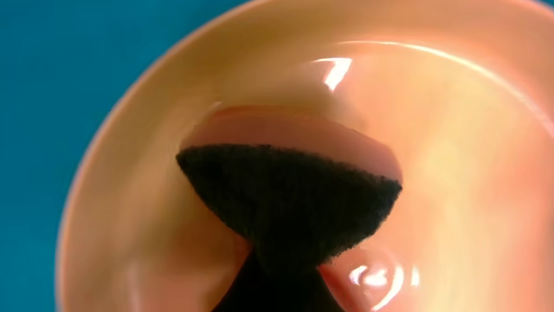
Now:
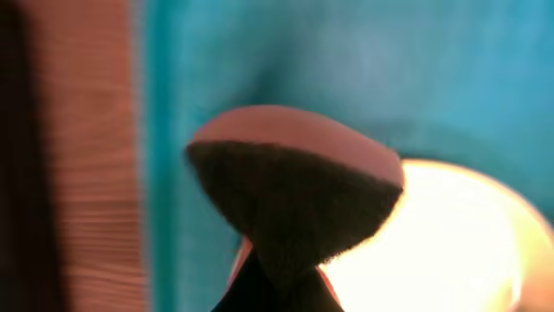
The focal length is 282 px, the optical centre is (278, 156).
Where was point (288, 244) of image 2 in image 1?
moved
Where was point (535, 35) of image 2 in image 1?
out of view
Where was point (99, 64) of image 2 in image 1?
out of view
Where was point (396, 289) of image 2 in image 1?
out of view
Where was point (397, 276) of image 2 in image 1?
out of view
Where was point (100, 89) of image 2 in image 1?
out of view
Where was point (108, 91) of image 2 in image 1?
out of view
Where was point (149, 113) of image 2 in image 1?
out of view
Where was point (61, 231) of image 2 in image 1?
out of view
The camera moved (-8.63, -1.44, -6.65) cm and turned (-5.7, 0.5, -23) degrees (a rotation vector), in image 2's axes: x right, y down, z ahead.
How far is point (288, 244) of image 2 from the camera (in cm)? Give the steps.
Same point in image 1: it moved, so can't triangulate
Depth: about 6.9 cm
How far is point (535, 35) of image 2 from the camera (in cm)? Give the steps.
Same point in image 1: out of view, so can't triangulate
Depth: about 14.6 cm
